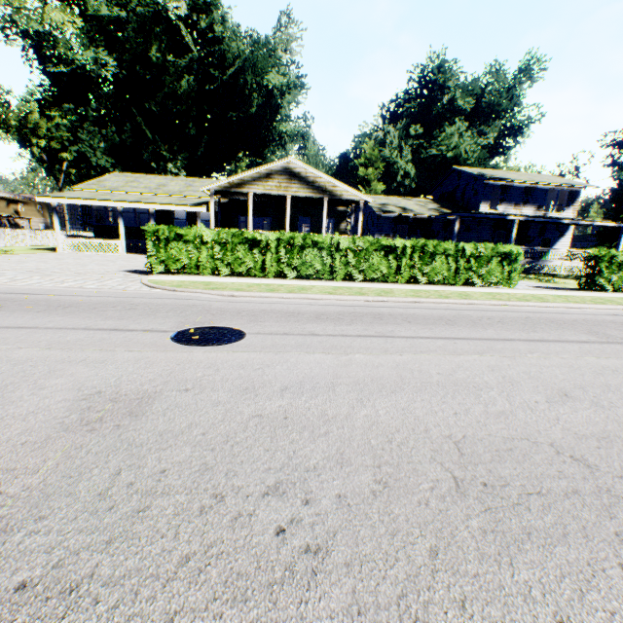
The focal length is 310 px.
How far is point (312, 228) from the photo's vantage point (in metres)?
26.3

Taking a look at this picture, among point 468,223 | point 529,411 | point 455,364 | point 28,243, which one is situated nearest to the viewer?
point 529,411

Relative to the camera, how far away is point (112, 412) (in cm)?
274

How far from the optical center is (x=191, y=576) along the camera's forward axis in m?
1.43

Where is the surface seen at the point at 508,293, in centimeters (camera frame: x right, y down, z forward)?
(716, -65, 1131)

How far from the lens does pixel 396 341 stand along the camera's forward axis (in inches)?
205

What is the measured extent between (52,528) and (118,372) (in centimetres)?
209

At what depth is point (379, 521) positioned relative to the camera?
1.78m

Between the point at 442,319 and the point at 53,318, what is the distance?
7604mm

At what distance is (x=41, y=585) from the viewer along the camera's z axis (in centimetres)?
137

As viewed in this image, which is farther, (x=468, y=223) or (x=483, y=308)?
(x=468, y=223)

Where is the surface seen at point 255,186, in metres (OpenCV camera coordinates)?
(-3.68, -8.23, 20.48)

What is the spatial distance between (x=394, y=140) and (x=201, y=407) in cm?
5287

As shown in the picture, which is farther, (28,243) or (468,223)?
(468,223)

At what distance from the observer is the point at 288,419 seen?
275 cm

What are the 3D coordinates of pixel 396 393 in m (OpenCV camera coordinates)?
(0.91, 0.88, 3.33)

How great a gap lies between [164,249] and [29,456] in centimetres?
1041

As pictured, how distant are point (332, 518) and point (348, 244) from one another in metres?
10.9

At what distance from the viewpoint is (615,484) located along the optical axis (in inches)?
85.3

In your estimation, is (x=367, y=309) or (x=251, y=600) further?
(x=367, y=309)

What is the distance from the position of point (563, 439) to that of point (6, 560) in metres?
3.79

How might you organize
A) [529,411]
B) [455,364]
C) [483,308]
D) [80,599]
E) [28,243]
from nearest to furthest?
1. [80,599]
2. [529,411]
3. [455,364]
4. [483,308]
5. [28,243]

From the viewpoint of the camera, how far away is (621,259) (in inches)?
509
